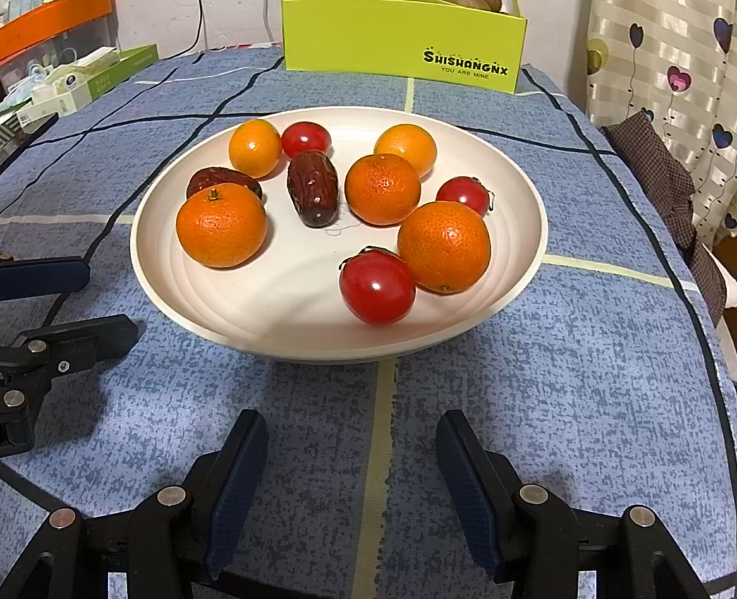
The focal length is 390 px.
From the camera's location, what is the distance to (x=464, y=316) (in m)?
0.142

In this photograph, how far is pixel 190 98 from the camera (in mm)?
339

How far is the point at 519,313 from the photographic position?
6.14 inches

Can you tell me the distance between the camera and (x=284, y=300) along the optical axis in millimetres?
154

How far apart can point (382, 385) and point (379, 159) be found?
10.1 centimetres

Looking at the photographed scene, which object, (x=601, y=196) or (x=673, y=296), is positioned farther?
(x=601, y=196)

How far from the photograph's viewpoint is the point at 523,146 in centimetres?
27.2

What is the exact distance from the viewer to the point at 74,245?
0.184m

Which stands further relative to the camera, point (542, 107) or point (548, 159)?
point (542, 107)

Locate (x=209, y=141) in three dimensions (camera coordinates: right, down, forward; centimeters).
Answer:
(-9.2, -9.5, 20.2)

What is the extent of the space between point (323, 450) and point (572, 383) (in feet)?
0.319

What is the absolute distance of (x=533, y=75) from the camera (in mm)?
438

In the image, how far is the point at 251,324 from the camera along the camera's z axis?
0.145 meters

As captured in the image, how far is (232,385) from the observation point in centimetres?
13.0

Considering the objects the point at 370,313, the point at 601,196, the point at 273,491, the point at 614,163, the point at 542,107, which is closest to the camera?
the point at 273,491

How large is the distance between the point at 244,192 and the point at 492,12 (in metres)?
0.351

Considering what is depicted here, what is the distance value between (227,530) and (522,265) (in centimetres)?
13.8

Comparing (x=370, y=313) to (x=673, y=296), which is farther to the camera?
(x=673, y=296)

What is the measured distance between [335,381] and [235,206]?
0.081m

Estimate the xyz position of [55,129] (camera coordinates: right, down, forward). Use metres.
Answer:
(-0.394, -0.228, 0.342)

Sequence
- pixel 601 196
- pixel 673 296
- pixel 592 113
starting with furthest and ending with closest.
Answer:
pixel 592 113
pixel 601 196
pixel 673 296

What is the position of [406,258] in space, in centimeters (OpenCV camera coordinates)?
(1.4, -1.5, 14.5)

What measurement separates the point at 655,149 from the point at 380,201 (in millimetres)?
605
